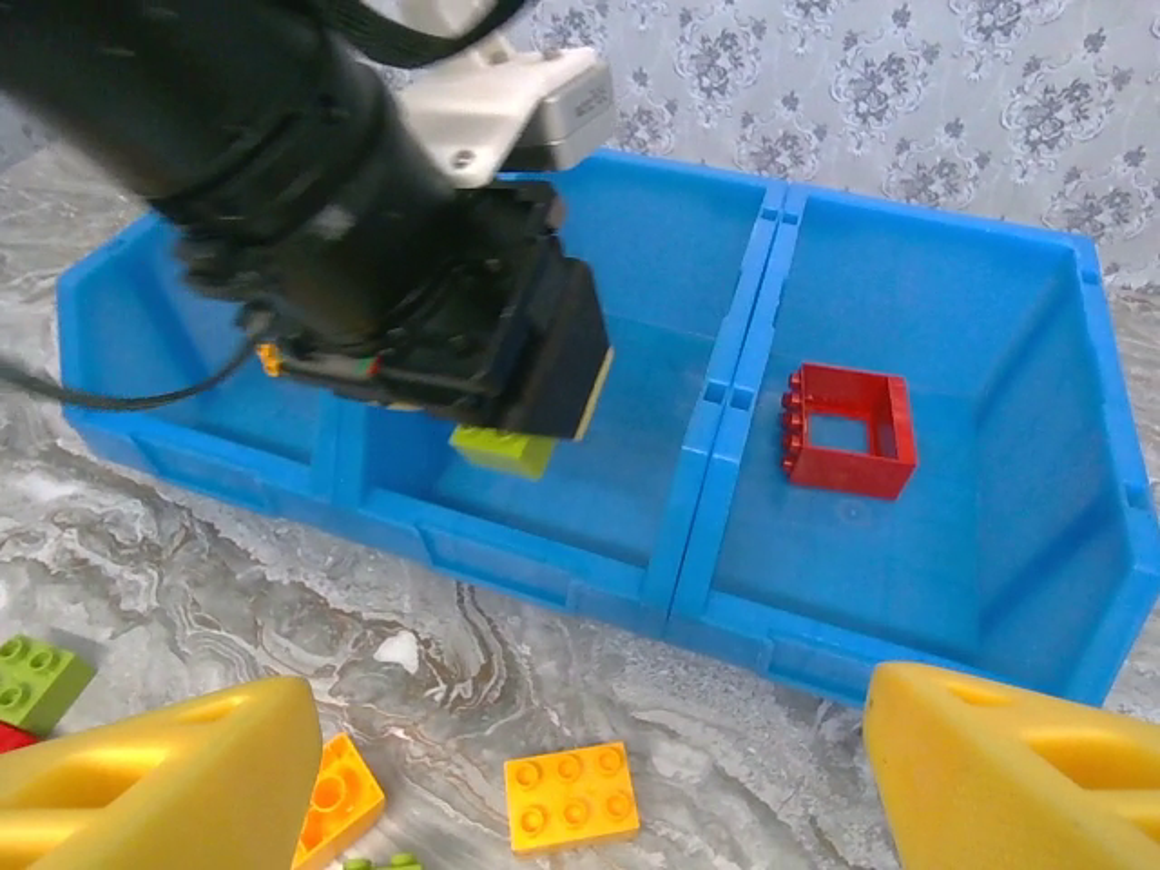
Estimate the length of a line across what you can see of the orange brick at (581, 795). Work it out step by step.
Actual span ~ 4.8 cm
Edge pixels: (507, 808), (632, 787)
Span in pixels = sqrt((632 - 507)**2 + (808 - 787)**2) = 127 px
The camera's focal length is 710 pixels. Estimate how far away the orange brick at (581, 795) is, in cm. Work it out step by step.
Distance = focal length * actual span / span in pixels = 710 * 4.8 / 127 = 26.8 cm
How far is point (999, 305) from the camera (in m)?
0.376
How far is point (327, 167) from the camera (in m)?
0.147
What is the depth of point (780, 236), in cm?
34.9
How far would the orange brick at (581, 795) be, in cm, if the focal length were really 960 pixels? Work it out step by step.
Distance = focal length * actual span / span in pixels = 960 * 4.8 / 127 = 36.3 cm
